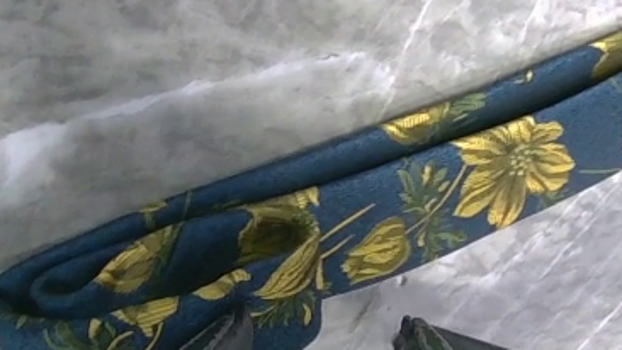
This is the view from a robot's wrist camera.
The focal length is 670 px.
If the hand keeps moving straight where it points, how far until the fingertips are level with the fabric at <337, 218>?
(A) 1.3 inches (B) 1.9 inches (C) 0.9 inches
(A)
